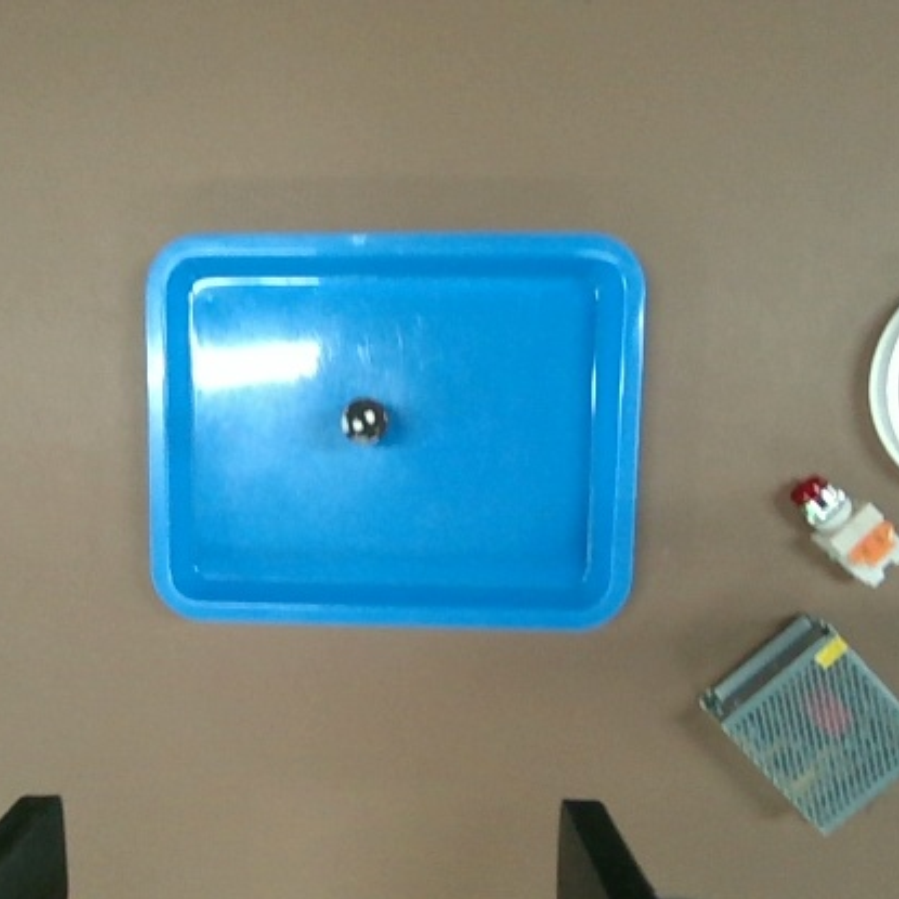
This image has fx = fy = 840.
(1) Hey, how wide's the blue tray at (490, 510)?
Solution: 33.4cm
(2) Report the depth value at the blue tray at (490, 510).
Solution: 60.2cm
